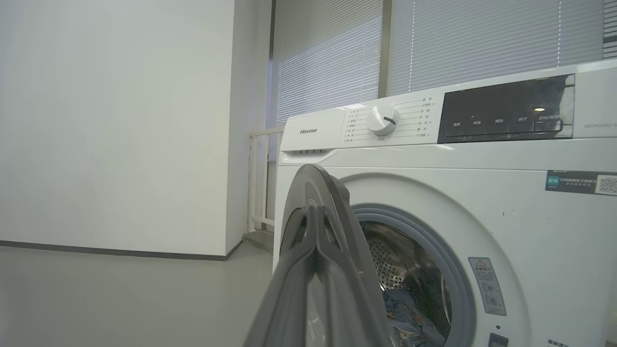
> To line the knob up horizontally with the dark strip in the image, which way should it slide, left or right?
Left.
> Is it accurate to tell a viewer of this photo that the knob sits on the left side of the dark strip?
No.
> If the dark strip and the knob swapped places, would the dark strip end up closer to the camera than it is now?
Yes.
